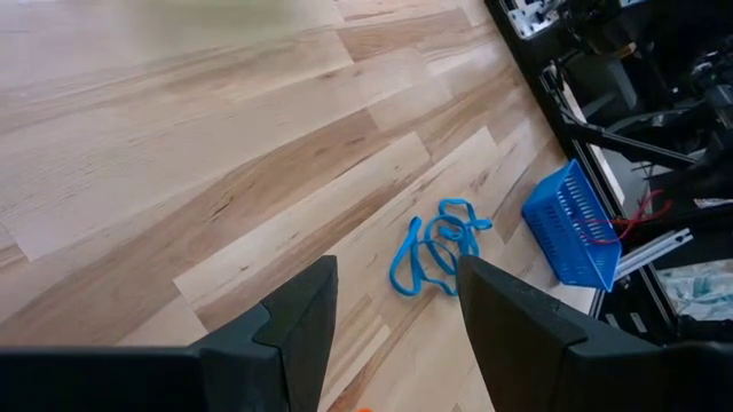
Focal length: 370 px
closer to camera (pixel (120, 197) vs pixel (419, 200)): pixel (120, 197)
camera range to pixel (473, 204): 43.6cm
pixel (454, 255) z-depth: 38.3cm
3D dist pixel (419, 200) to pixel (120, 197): 25.6cm
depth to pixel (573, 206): 54.8cm
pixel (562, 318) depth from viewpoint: 6.7cm
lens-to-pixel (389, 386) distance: 29.5cm
